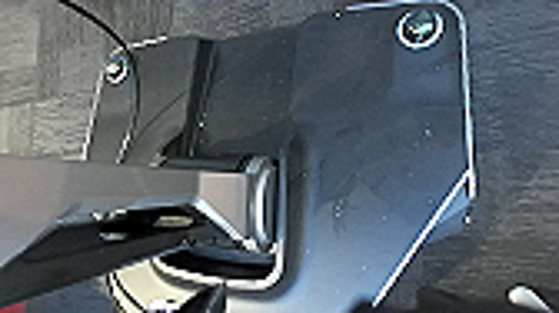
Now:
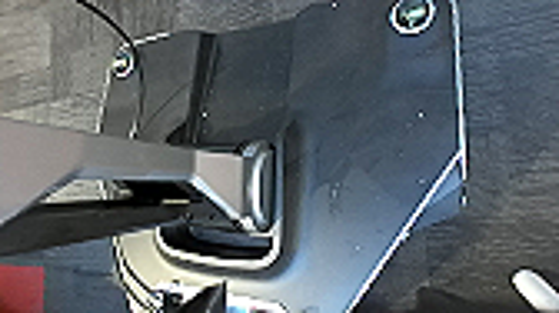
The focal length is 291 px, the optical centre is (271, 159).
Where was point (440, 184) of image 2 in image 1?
[447, 205]
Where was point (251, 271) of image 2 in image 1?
[253, 291]
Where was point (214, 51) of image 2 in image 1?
[212, 58]
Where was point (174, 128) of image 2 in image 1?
[171, 138]
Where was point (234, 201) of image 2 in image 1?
[238, 222]
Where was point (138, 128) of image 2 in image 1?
[131, 138]
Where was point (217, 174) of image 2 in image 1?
[221, 195]
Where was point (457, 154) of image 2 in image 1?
[464, 174]
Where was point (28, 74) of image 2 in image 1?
[13, 72]
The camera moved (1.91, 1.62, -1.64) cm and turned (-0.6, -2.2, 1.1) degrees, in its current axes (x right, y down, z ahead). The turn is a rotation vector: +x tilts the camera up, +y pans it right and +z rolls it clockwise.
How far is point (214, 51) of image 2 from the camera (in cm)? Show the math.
Match in image 1: (212, 58)
Lens distortion: small
Corrected for the turn = (212, 58) rotated by (0.6, 2.2, -1.1) degrees = (221, 56)
Parallax in x = 221 - 214 = 7 px, too small to triangulate
Depth by eye ≈ 58.1 cm
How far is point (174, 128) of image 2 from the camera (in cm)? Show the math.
Match in image 1: (171, 138)
Lens distortion: small
Corrected for the turn = (171, 138) rotated by (0.6, 2.2, -1.1) degrees = (183, 137)
Parallax in x = 183 - 174 = 9 px, too small to triangulate
Depth by eye ≈ 52.9 cm
